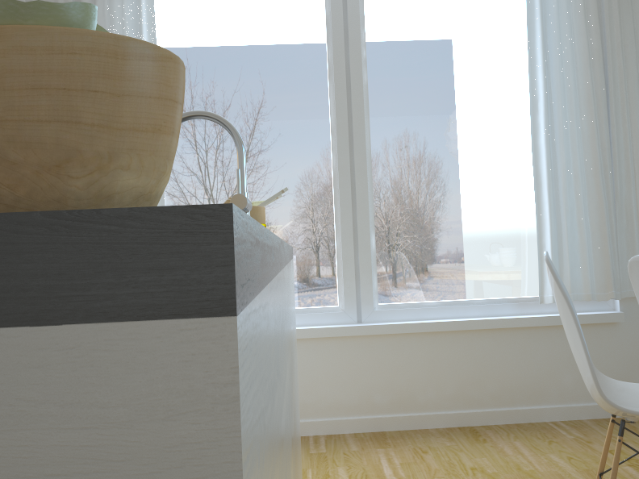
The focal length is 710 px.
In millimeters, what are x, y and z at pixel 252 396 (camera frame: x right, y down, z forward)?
(-29, 68, 314)

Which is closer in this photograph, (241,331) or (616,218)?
(241,331)

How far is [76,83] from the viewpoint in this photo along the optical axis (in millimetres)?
488

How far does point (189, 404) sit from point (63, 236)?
0.07 meters

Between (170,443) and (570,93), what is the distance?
147 inches

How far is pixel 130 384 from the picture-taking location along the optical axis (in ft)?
0.82

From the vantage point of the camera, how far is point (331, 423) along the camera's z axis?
144 inches

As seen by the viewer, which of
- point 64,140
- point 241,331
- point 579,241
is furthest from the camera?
point 579,241

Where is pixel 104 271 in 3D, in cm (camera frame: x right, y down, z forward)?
(-8, 1, 25)

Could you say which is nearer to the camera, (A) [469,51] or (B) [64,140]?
(B) [64,140]

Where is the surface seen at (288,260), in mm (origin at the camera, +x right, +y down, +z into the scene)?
(-64, 44, 1475)

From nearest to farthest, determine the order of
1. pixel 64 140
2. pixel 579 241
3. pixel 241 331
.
pixel 241 331
pixel 64 140
pixel 579 241

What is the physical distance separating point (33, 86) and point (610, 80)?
3.68m

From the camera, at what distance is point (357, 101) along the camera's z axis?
148 inches

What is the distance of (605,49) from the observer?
3.69 m

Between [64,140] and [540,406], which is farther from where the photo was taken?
[540,406]

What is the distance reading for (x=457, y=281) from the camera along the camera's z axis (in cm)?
379

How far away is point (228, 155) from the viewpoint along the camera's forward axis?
377cm

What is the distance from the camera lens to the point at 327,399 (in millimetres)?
3670

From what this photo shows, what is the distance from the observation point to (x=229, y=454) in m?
0.25

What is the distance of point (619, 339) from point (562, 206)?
77 centimetres

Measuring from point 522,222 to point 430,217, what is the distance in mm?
499

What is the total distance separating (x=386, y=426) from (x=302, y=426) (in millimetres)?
423
